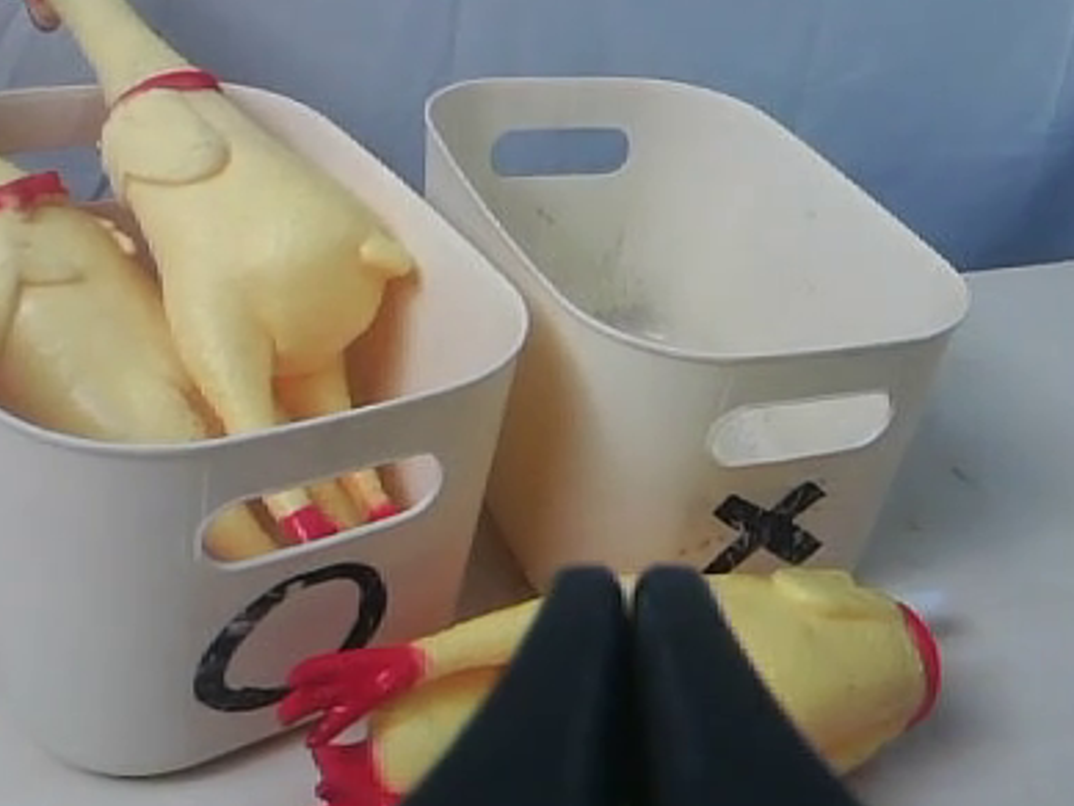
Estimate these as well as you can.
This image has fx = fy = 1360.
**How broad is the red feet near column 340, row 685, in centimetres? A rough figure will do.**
2

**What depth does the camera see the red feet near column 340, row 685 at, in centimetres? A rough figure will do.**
43

